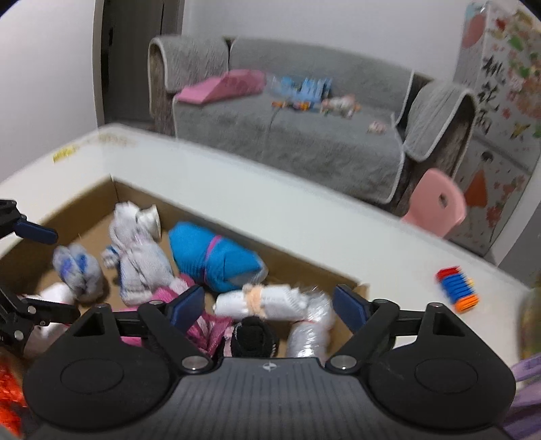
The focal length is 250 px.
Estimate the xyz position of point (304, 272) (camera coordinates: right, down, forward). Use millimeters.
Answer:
(29, 36, 213)

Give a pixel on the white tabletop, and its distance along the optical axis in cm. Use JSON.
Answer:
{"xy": [271, 203], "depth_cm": 34.7}

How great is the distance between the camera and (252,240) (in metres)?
0.22

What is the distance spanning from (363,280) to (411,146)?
0.79 m

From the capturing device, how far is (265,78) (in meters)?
1.12

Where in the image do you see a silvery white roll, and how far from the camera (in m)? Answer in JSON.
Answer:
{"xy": [311, 330], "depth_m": 0.167}

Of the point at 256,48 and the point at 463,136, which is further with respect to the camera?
the point at 256,48

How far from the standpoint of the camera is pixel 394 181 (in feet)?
2.88

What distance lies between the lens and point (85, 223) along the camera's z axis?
245mm

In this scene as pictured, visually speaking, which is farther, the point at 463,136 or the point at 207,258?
the point at 463,136

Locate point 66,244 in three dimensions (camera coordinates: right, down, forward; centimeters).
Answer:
(-24.1, 1.5, 22.4)

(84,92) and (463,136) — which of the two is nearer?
(463,136)

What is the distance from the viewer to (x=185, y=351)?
0.06m

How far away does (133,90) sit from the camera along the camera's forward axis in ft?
5.67

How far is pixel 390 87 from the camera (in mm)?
1101

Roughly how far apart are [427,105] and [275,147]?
0.66m

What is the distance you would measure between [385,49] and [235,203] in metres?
1.46

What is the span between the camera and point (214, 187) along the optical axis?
14.24 inches

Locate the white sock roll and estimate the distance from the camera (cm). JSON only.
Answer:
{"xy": [267, 301], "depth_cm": 17.1}

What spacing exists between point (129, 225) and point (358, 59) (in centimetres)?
145.5
